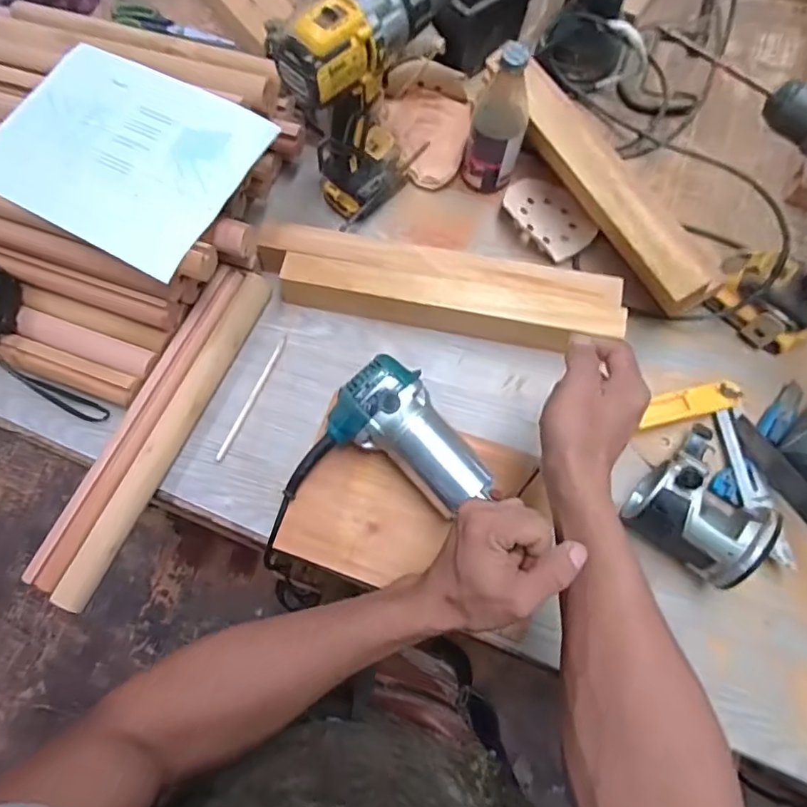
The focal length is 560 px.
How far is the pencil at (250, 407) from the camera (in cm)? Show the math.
Opposite edges: (287, 336), (217, 463)
Actual span across the line of sight ≈ 16.1 cm
Span in the image = √((287 − 217)² + (463 − 336)²) = 145 px
Depth = focal length × actual span ÷ span in the image = 560 × 16.1 ÷ 145 = 62.2 cm
